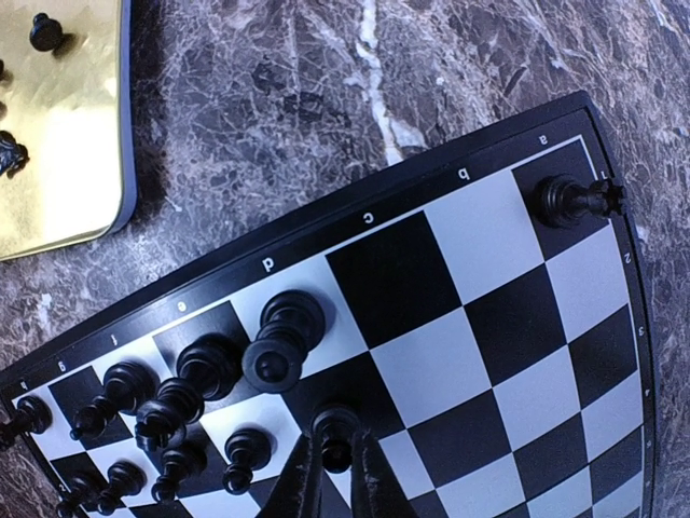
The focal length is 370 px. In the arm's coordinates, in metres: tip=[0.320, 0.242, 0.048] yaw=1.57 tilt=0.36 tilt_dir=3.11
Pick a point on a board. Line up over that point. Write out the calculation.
Board: pixel (487, 342)
Where the gripper would land: (336, 416)
Offset right in the image ≈ 0.049 m
Offset up in the image ≈ 0.024 m
Image right, in the arm's axes = (cos(yaw), sin(yaw)) = (cos(1.57), sin(1.57)) = (0.001, 1.000)
Image up, in the arm's axes = (-sin(yaw), cos(yaw)) = (-1.000, 0.001)
Move = offset right × image right + offset up × image up = 0.049 × (0.001, 1.000) + 0.024 × (-1.000, 0.001) = (-0.024, 0.049) m
New position = tip + move = (0.320, 0.242) + (-0.024, 0.049) = (0.296, 0.291) m
Length of the move = √((-0.024)² + 0.049²) = 0.055 m
Lined up before moving (within 0.02 m)? 0.055 ≥ 0.02, so no
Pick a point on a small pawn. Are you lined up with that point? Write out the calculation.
Small pawn: pixel (248, 447)
Where the gripper would land: (336, 416)
Offset right in the image ≈ -0.028 m
Offset up in the image ≈ -0.009 m
Image right, in the arm's axes = (cos(yaw), sin(yaw)) = (cos(1.57), sin(1.57)) = (0.001, 1.000)
Image up, in the arm's axes = (-sin(yaw), cos(yaw)) = (-1.000, 0.001)
Move = offset right × image right + offset up × image up = -0.028 × (0.001, 1.000) + (-0.009) × (-1.000, 0.001) = (0.009, -0.028) m
New position = tip + move = (0.320, 0.242) + (0.009, -0.028) = (0.329, 0.214) m
Length of the move = √(0.009² + (-0.028)²) = 0.029 m
Lined up (within 0.02 m)? 0.029 ≥ 0.02, so no
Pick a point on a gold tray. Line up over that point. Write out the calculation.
Gold tray: pixel (63, 96)
Where the gripper would land: (336, 416)
Offset right in the image ≈ -0.113 m
Offset up in the image ≈ 0.119 m
Image right, in the arm's axes = (cos(yaw), sin(yaw)) = (cos(1.57), sin(1.57)) = (0.001, 1.000)
Image up, in the arm's axes = (-sin(yaw), cos(yaw)) = (-1.000, 0.001)
Move = offset right × image right + offset up × image up = -0.113 × (0.001, 1.000) + 0.119 × (-1.000, 0.001) = (-0.119, -0.113) m
New position = tip + move = (0.320, 0.242) + (-0.119, -0.113) = (0.201, 0.129) m
Length of the move = √((-0.119)² + (-0.113)²) = 0.164 m
Lined up before moving (within 0.02 m)? 0.164 ≥ 0.02, so no
